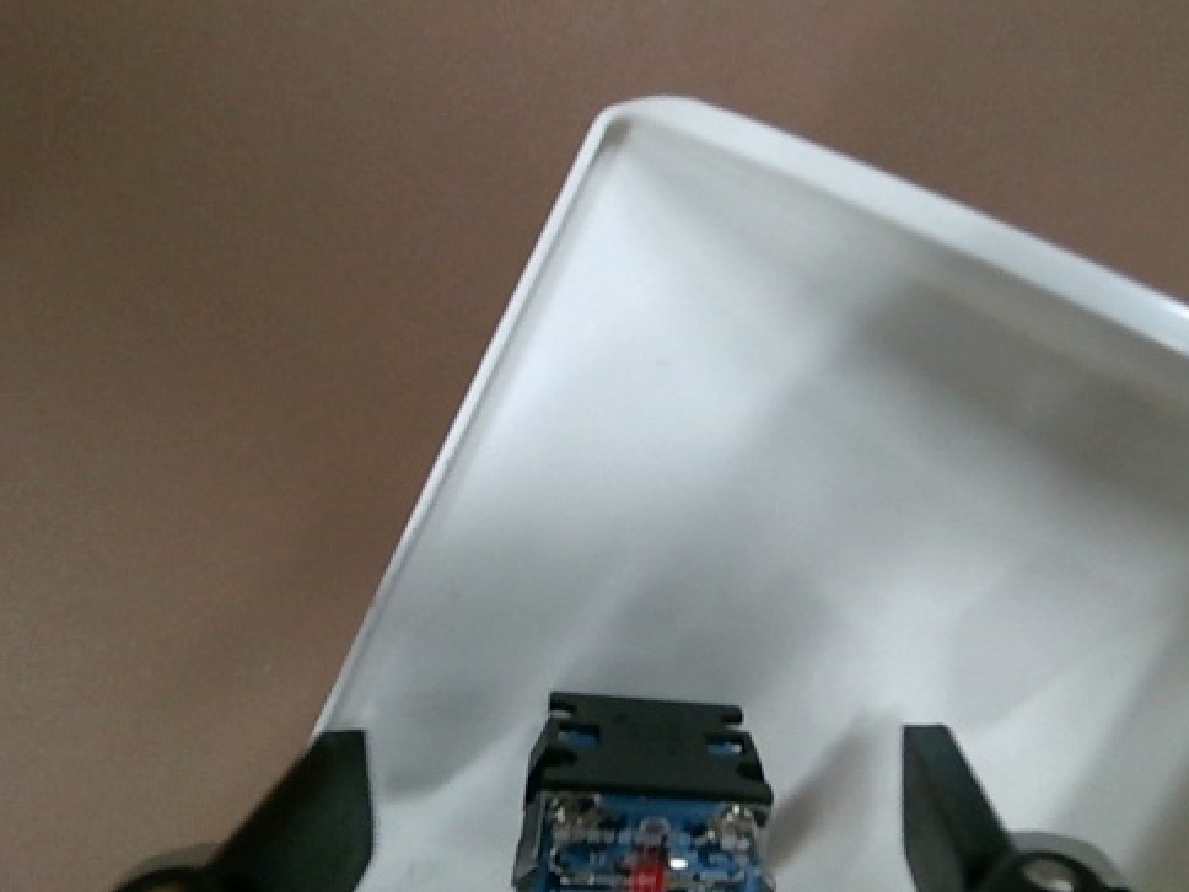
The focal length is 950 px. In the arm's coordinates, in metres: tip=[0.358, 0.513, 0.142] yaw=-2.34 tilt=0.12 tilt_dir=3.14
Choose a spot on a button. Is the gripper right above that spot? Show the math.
Button: pixel (644, 834)
Going straight down, the gripper lands at: (638, 750)
Gap right in the image ~ 0.001 m
Gap up in the image ~ 0.001 m
Image right, in the arm's axes = (cos(yaw), sin(yaw)) = (cos(-2.34), sin(-2.34)) = (-0.696, -0.718)
Image up, in the arm's axes = (-sin(yaw), cos(yaw)) = (0.718, -0.696)
Move = gap right * image right + gap up * image up = 0.001 * (-0.696, -0.718) + 0.001 * (0.718, -0.696) = (0.000, -0.001) m
Goal = tip + move = (0.358, 0.513) + (0.000, -0.001) = (0.358, 0.512) m
Distance to move = sqrt(0.000**2 + (-0.001)**2) = 0.001 m
Lined up (within 0.02 m)? 0.001 < 0.02, so yes
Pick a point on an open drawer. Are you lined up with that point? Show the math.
Open drawer: pixel (892, 524)
Going straight down, the gripper lands at: (638, 750)
Gap right in the image ~ 0.045 m
Gap up in the image ~ 0.038 m
Image right, in the arm's axes = (cos(yaw), sin(yaw)) = (cos(-2.34), sin(-2.34)) = (-0.696, -0.718)
Image up, in the arm's axes = (-sin(yaw), cos(yaw)) = (0.718, -0.696)
Move = gap right * image right + gap up * image up = 0.045 * (-0.696, -0.718) + 0.038 * (0.718, -0.696) = (-0.004, -0.059) m
Goal = tip + move = (0.358, 0.513) + (-0.004, -0.059) = (0.354, 0.454) m
Distance to move = sqrt((-0.004)**2 + (-0.059)**2) = 0.059 m
Lined up (within 0.02 m)? 0.059 >= 0.02, so no
